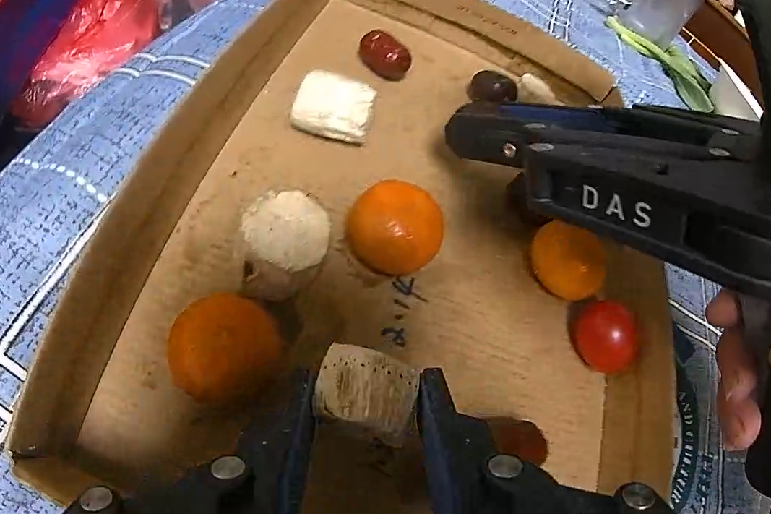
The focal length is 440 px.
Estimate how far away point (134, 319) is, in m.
0.132
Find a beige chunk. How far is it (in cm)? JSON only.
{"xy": [367, 390], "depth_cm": 10.5}
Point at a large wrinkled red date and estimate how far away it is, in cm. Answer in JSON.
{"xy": [378, 50], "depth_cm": 20.8}
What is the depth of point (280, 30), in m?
0.194
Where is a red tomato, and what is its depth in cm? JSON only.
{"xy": [604, 328], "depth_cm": 16.1}
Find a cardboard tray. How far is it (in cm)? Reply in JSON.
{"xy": [102, 410], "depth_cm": 11.6}
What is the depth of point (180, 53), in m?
0.192
